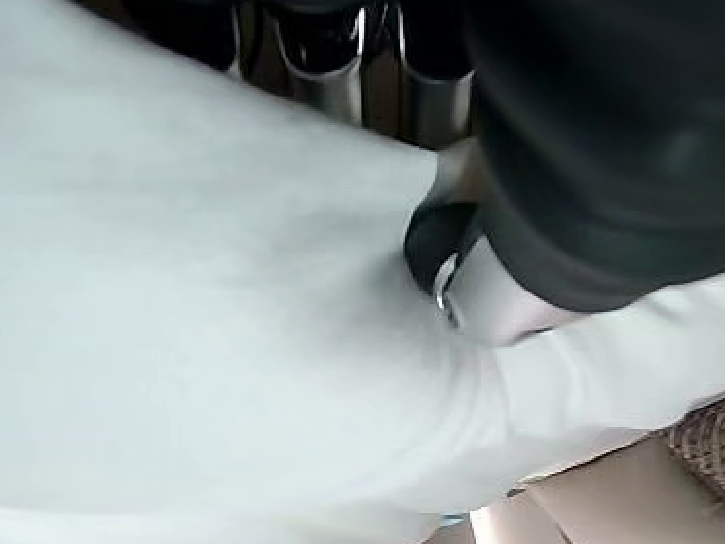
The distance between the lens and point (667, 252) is 4.5 inches.
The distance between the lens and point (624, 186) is 3.8 inches.
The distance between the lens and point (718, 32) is 3.5 inches.
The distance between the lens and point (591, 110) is 3.5 inches.
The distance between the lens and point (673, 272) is 4.8 inches.
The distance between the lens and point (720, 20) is 3.4 inches.
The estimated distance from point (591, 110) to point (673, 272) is 1.9 inches.
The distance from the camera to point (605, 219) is 4.2 inches.
